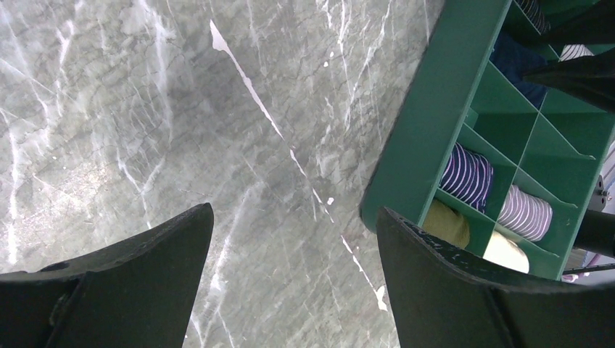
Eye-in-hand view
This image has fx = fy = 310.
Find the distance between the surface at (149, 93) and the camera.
It's about 0.214m away.

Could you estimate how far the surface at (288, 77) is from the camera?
About 0.257m.

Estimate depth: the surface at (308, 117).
It's 0.270m away.

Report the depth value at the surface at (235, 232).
About 0.255m.

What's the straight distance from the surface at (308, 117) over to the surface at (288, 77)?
I'd say 0.037m.

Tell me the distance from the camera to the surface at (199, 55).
About 0.225m from the camera.

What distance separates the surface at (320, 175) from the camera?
Maybe 0.284m.

